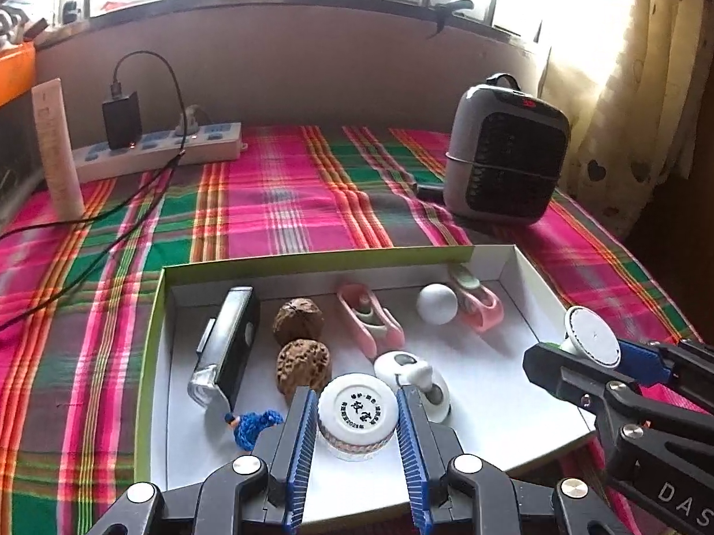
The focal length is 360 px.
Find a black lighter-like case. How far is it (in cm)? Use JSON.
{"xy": [231, 343], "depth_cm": 16.5}
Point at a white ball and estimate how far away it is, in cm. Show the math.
Location: (437, 303)
Opposite edges: (437, 283), (437, 325)
Span in pixels = 325 - 283 = 42 px
Actual span ~ 2.6 cm
Depth = focal length * actual span / span in pixels = 360 * 2.6 / 42 = 22.3 cm
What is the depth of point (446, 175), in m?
0.312
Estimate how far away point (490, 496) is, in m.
0.066
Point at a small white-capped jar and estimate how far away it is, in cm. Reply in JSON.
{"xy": [357, 414], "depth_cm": 11.2}
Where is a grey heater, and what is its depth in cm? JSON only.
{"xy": [505, 153], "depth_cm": 27.7}
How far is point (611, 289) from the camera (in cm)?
29.2
